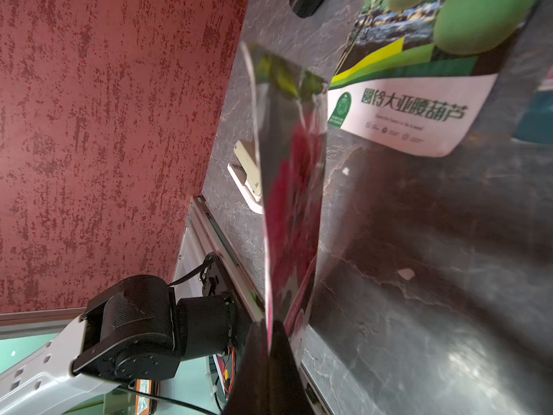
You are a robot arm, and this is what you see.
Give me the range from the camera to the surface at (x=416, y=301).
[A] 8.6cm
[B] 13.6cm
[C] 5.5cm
[B]
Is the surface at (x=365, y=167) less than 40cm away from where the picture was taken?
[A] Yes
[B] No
[A]
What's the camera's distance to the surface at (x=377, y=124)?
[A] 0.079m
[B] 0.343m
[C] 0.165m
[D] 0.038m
[C]
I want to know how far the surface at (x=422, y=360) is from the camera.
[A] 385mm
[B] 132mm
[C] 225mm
[B]
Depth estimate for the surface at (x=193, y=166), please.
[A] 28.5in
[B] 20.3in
[B]
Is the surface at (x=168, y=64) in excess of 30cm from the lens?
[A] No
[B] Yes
[B]
